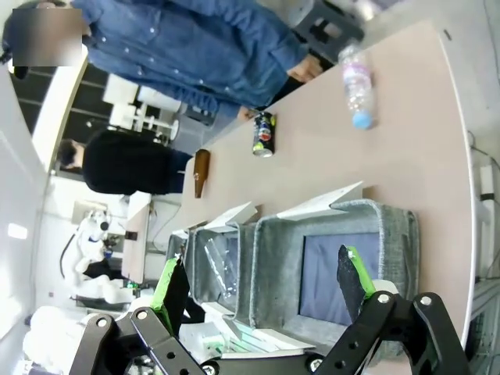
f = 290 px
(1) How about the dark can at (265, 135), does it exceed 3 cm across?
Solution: yep
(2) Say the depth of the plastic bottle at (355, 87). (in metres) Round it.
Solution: 0.46 m
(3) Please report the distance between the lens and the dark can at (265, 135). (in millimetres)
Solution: 714 mm
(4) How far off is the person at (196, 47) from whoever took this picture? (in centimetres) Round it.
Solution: 65 cm
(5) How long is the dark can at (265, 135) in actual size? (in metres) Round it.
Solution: 0.12 m
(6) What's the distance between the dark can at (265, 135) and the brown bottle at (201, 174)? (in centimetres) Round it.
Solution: 44 cm
